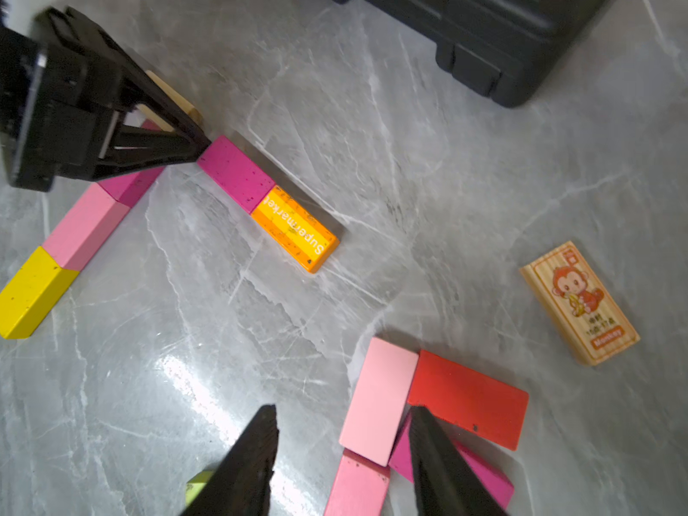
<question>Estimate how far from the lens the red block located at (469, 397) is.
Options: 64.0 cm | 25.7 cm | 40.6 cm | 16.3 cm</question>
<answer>16.3 cm</answer>
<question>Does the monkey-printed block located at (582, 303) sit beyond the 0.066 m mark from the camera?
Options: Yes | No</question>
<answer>Yes</answer>
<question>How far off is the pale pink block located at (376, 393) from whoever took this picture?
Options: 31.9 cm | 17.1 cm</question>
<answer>17.1 cm</answer>
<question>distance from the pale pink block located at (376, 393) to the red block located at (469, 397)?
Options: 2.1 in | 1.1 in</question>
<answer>2.1 in</answer>
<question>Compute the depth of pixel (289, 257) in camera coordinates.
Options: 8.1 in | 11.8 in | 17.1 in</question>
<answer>8.1 in</answer>
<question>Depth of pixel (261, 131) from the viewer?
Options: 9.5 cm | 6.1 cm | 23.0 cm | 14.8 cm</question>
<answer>23.0 cm</answer>
